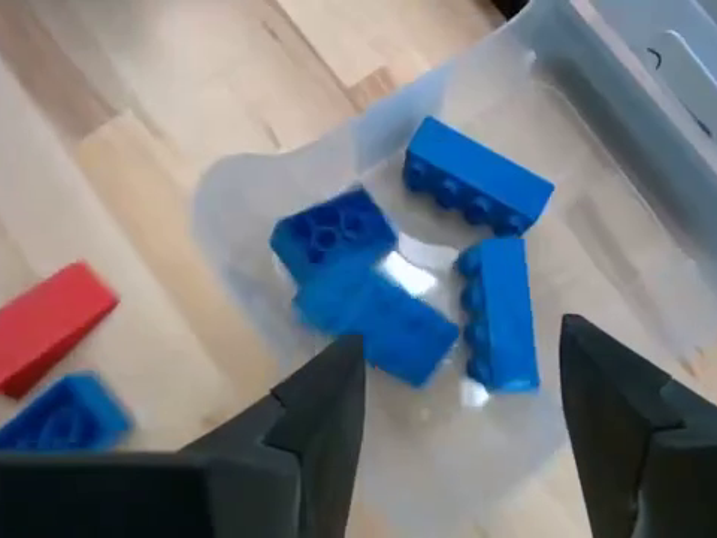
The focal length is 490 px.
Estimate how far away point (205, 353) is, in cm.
22.3
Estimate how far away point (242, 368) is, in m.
0.223
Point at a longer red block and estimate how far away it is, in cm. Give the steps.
Location: (20, 341)
Edges: (12, 301), (63, 353)
Span in pixels = √((63 - 12)² + (353 - 301)²) = 73 px
Real span ≈ 3.1 cm
Distance from the camera = focal length × real span / span in pixels = 490 × 3.1 / 73 = 20.8 cm
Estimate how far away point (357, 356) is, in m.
0.093
